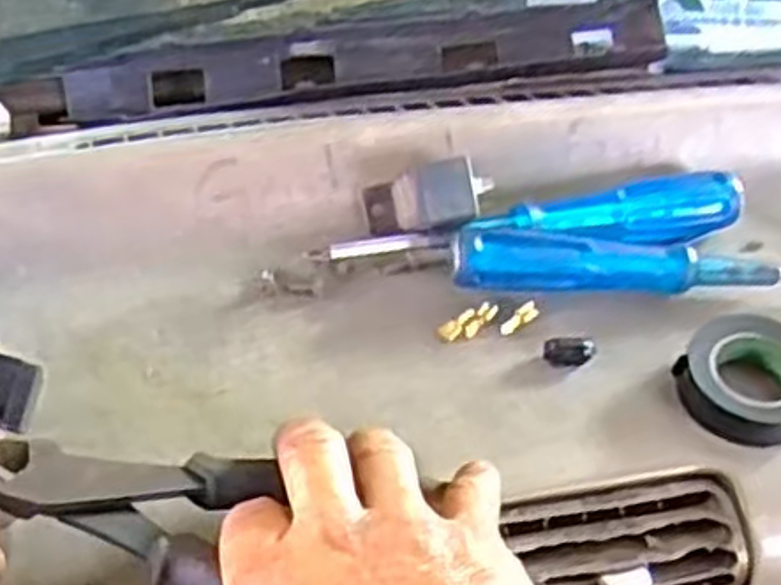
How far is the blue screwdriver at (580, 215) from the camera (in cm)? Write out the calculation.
Edge pixels: (335, 244), (743, 212)
Actual span parallel to the image plane ≈ 18.5 cm
Apparent span = √((743 - 335)² + (244 - 212)²) = 409 px
Focal length ≈ 1090 px
Distance = focal length × actual span / apparent span = 1090 × 18.5 / 409 = 49.3 cm
